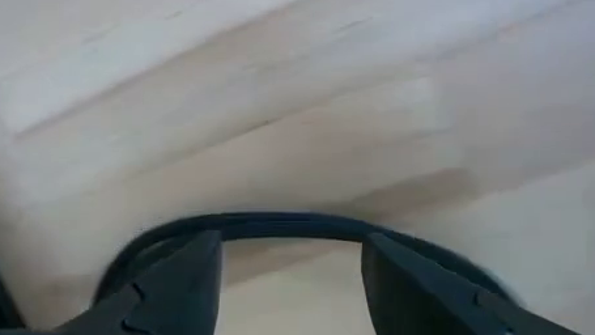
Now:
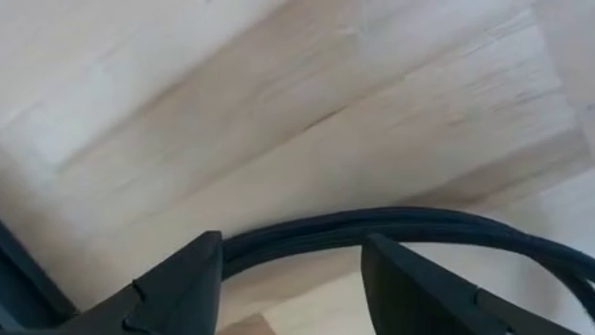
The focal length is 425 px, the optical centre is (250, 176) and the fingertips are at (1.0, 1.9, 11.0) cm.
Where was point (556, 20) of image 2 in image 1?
[442, 77]
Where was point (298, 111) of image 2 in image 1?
[243, 115]
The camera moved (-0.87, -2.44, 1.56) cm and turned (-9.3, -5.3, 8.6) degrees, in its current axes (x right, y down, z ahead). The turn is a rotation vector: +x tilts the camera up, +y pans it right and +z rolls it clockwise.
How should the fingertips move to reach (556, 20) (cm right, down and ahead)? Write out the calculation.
In image 1: (442, 77)
Lens distortion: small
Corrected for the turn = (442, 77) rotated by (9.3, 5.3, -8.6) degrees = (480, -41)
Parallax in x = 480 - 556 = -76 px
Pixels from centre = 480 - 250 = 230 px
Depth = (focal length * move right - pixels from centre * move ahead) / parallax = (425 * (-0.87) - 230 * 1.56) / (-76) = (-369.75 - 358.8) / (-76) = -728.55 / (-76) = 9.6 cm
Right of the camera = (x - centre x) * depth / focal length = (556 - 250) * 9.6 / 425 = 6.9 cm
Down from the camera = (y - centre y) * depth / focal length = (20 - 176) * 9.6 / 425 = -3.5 cm
From the fingertips = (right, down, depth) - fingertips = (6.9, -3.5, 9.6) - (1.0, 1.9, 11.0) = (5.9, -5.4, -1.4) cm
Between the fingers? no
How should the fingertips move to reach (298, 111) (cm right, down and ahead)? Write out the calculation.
In image 1: (243, 115)
Lens distortion: small
Corrected for the turn = (243, 115) rotated by (9.3, 5.3, -8.6) degrees = (268, 41)
Parallax in y = 41 - 111 = -70 px
Pixels from centre = 41 - 176 = -135 px
Depth = (focal length * move down - pixels from centre * move ahead) / parallax = (425 * (-2.44) - (-135) * 1.56) / (-70) = (-1037 - (-210.6)) / (-70) = -826.4 / (-70) = 11.8 cm
Right of the camera = (x - centre x) * depth / focal length = (298 - 250) * 11.8 / 425 = 1.3 cm
Down from the camera = (y - centre y) * depth / focal length = (111 - 176) * 11.8 / 425 = -1.8 cm
From the fingertips = (right, down, depth) - fingertips = (1.3, -1.8, 11.8) - (1.0, 1.9, 11.0) = (0.3, -3.7, 0.8) cm
Between the fingers? no
